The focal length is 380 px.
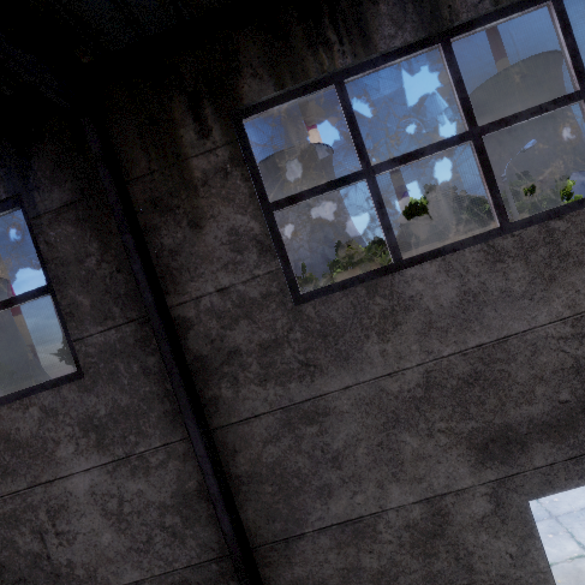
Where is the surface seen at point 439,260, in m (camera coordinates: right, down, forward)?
(1.46, -0.31, 3.77)

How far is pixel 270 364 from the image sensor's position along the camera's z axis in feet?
13.0

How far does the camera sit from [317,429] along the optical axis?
3891 mm

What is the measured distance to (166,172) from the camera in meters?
4.15

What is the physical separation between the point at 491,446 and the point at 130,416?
3.77m

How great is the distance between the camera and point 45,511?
4252 mm

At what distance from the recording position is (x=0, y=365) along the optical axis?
2625 cm

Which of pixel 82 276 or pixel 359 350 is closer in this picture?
pixel 359 350

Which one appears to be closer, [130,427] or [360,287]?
[360,287]

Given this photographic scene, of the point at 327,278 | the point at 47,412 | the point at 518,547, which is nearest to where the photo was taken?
the point at 518,547

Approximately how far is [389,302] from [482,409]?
55.7 inches

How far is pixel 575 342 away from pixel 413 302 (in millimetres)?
1614

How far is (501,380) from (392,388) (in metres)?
1.08

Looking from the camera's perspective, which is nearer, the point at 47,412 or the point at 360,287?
the point at 360,287

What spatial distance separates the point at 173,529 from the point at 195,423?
1316 mm

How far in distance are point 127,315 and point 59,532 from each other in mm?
2545

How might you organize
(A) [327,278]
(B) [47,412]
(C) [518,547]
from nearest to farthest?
(C) [518,547] < (B) [47,412] < (A) [327,278]

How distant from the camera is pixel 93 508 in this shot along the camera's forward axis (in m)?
4.18

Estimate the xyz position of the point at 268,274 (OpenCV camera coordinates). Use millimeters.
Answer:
(-237, -172, 3991)

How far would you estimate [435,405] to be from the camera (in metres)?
3.74

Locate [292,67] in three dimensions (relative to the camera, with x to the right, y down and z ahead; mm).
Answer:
(13, -2233, 4005)

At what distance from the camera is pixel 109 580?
4.14 metres

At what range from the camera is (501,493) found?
3.64m
